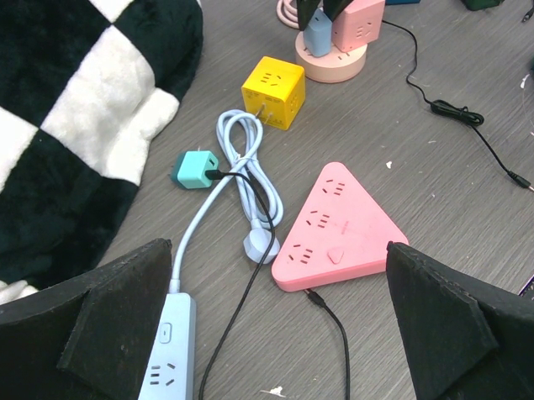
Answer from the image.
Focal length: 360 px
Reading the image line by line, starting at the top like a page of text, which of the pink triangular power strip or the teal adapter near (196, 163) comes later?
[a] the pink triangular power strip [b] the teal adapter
[a] the pink triangular power strip
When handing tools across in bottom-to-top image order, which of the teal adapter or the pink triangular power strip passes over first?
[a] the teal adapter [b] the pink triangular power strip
[b] the pink triangular power strip
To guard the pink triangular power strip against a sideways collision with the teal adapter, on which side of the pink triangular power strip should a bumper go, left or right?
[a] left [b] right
[a] left
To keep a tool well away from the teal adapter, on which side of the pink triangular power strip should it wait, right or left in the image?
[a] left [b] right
[b] right
